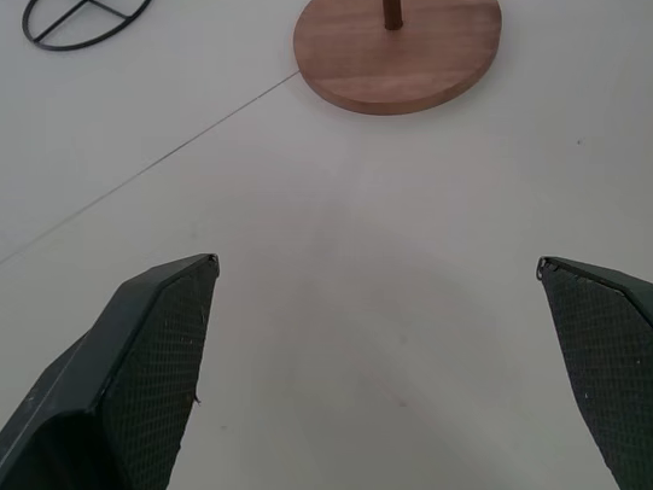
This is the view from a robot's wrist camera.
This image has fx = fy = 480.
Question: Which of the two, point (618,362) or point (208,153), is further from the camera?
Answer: point (208,153)

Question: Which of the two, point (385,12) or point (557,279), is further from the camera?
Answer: point (385,12)

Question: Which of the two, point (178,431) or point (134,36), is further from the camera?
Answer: point (134,36)

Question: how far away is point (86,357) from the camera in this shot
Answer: 63 mm

